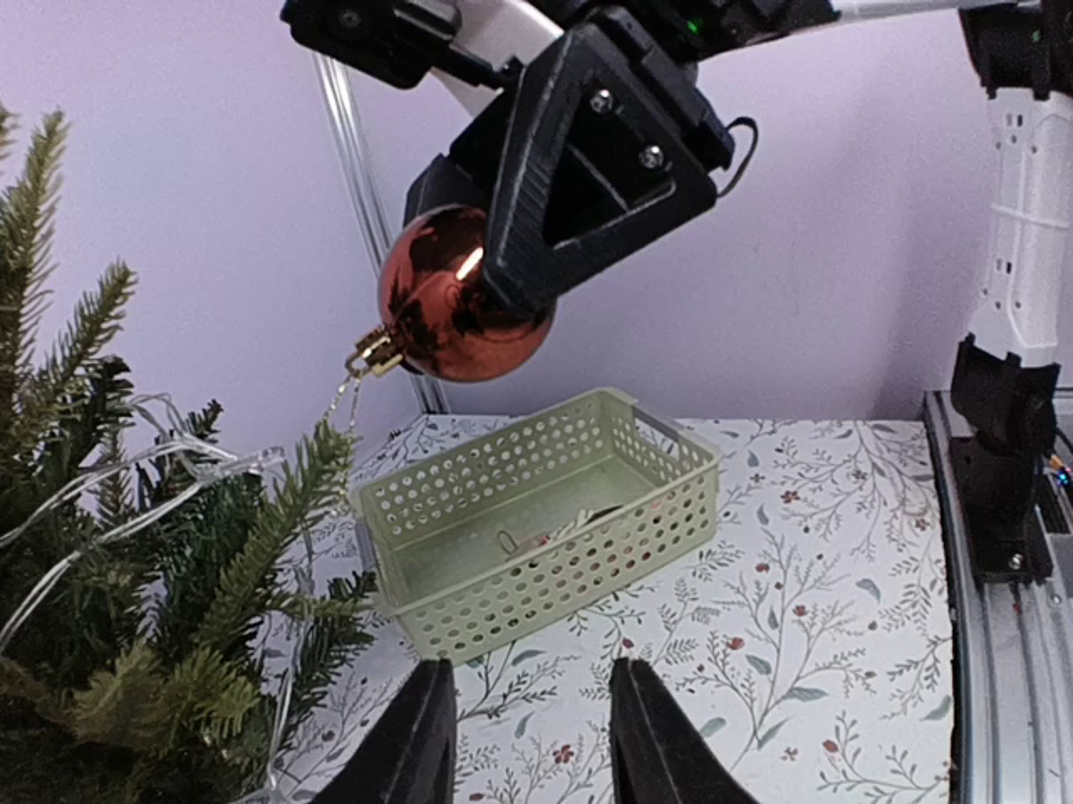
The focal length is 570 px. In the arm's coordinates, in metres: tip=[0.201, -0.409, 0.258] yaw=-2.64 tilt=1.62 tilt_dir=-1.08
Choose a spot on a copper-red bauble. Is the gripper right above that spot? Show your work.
Copper-red bauble: pixel (453, 334)
Where the gripper would land: below the image
Gap right in the image ≈ -0.009 m
Gap up in the image ≈ 0.063 m
Image right, in the arm's axes = (cos(yaw), sin(yaw)) = (cos(-2.64), sin(-2.64)) = (-0.877, -0.481)
Image up, in the arm's axes = (-sin(yaw), cos(yaw)) = (0.481, -0.877)
Move = gap right × image right + gap up × image up = -0.009 × (-0.877, -0.481) + 0.063 × (0.481, -0.877) = (0.038, -0.051) m
New position = tip + move = (0.201, -0.409) + (0.038, -0.051) = (0.239, -0.460) m
Length of the move = √(0.038² + (-0.051)²) = 0.064 m
Lined up (within 0.02 m)? 0.064 ≥ 0.02, so no
